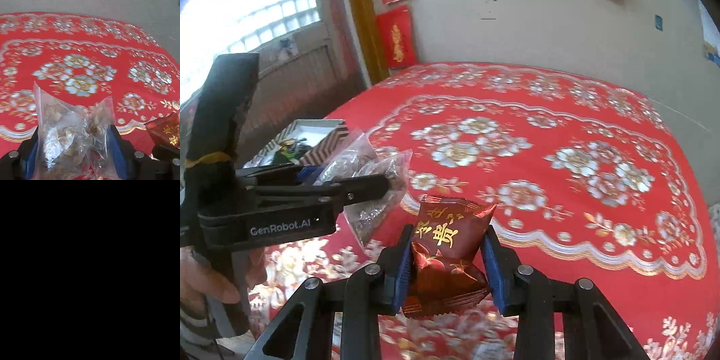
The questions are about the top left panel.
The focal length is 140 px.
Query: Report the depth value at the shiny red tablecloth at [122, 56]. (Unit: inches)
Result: Depth: 14.3 inches.
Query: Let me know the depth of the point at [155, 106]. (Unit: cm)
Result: Roughly 25.4 centimeters.
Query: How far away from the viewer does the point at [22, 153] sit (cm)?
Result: Close to 7.3 centimeters.
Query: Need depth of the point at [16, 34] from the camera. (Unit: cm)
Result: Roughly 33.2 centimeters from the viewpoint.
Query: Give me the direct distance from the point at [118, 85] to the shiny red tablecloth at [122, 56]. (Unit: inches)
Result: About 5.1 inches.
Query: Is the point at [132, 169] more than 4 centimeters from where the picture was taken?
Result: yes
